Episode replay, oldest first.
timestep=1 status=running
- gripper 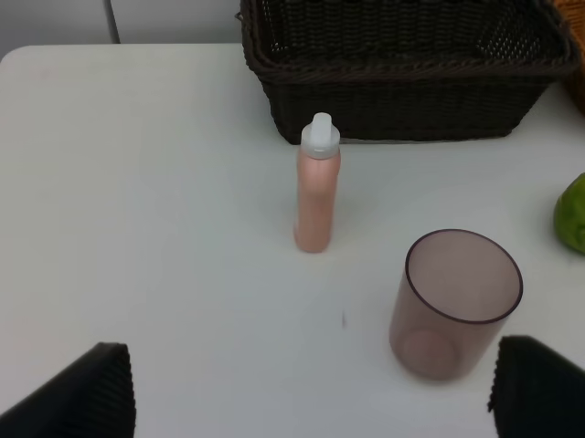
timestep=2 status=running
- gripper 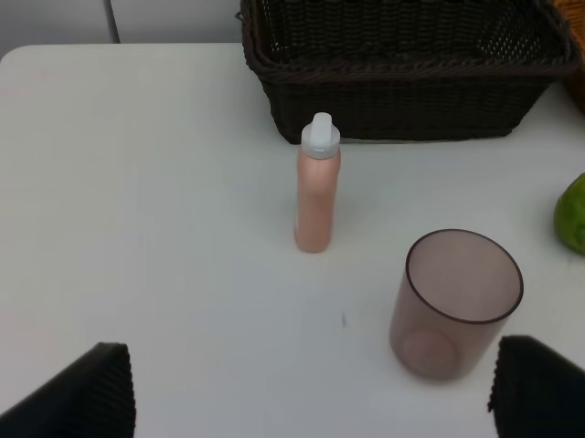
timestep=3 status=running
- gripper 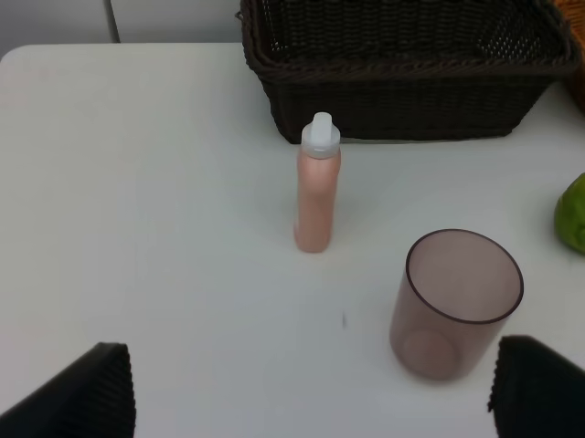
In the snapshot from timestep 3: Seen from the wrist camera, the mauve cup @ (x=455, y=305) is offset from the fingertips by 11.2 cm right.
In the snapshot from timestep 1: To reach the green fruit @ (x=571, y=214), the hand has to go right.
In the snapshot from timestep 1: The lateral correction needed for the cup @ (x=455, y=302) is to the right.
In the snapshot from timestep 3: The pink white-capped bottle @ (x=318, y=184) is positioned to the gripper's right.
